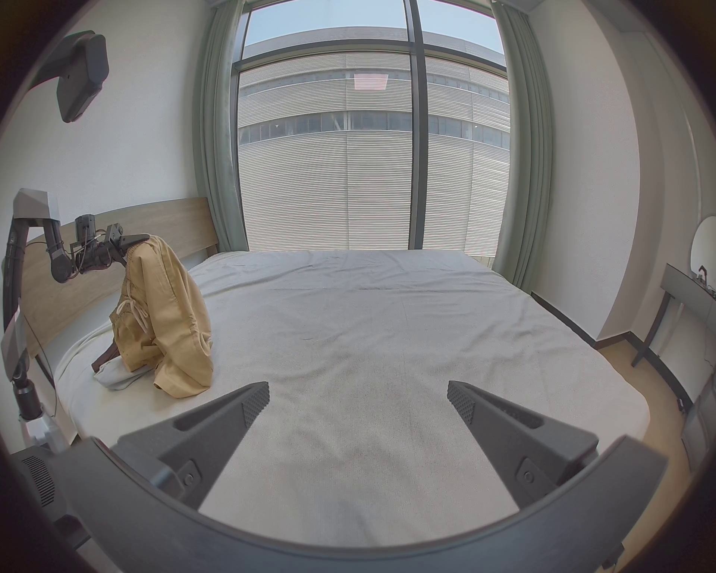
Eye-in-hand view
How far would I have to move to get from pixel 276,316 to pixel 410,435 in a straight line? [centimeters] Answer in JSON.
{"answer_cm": 50.4}

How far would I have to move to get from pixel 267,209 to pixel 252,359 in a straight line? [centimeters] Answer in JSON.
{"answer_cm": 135.7}

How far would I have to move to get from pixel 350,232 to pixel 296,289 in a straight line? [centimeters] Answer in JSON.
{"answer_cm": 85.8}

